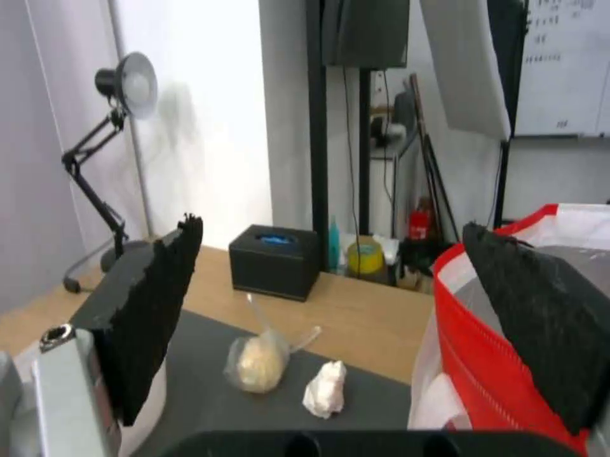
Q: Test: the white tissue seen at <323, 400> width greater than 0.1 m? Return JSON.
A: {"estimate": false}
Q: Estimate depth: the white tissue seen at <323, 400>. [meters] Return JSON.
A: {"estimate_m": 0.482}
